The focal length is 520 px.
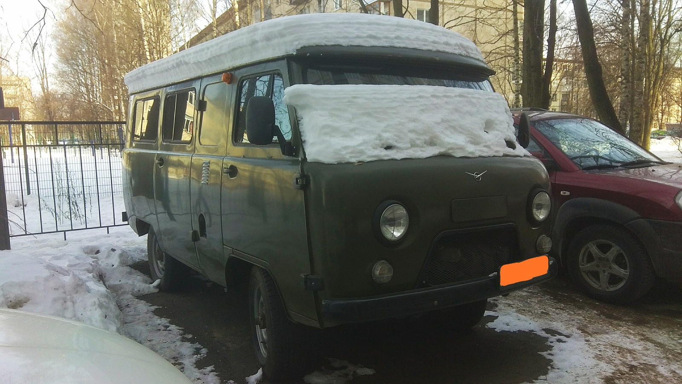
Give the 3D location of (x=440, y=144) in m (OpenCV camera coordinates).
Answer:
(0.63, -0.30, 3.32)

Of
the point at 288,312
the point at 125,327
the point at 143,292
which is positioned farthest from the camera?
the point at 143,292

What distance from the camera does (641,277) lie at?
4730 mm

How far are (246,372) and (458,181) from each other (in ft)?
6.82

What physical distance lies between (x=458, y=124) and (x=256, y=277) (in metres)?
1.74

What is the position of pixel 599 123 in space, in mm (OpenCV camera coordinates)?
(3139, -826, 6336)

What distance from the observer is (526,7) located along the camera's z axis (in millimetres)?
11102

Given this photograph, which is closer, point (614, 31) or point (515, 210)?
point (515, 210)

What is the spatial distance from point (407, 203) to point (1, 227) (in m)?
5.74

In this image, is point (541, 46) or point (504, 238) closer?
point (504, 238)

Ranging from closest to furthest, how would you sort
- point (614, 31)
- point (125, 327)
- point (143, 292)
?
point (125, 327)
point (143, 292)
point (614, 31)

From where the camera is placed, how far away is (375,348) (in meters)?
4.19

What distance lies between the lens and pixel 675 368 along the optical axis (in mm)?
3686

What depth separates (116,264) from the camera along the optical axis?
21.9 ft

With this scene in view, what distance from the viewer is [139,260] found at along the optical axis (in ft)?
23.3

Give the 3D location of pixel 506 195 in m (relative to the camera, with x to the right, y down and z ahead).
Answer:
(1.07, 0.02, 3.38)

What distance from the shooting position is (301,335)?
3.49m

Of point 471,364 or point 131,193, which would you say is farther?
point 131,193

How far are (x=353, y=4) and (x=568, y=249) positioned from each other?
17.5 metres

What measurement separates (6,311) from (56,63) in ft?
131

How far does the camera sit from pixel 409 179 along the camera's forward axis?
303 centimetres

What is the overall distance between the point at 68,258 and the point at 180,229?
90.9 inches

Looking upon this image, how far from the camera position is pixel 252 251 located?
3.52m
